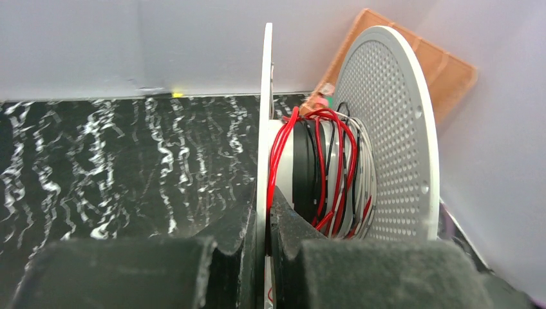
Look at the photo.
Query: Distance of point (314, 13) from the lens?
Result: about 70.1 cm
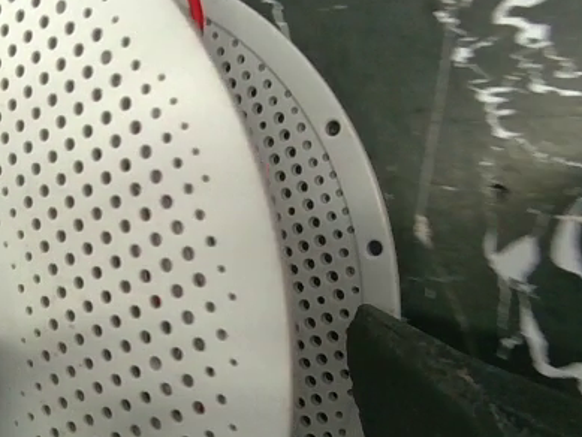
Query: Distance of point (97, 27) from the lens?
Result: about 11.1 cm
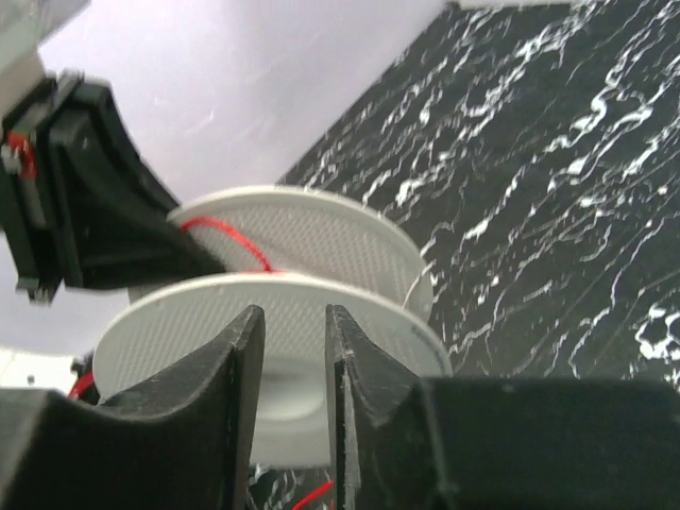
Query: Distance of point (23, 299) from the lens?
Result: about 66.8 cm
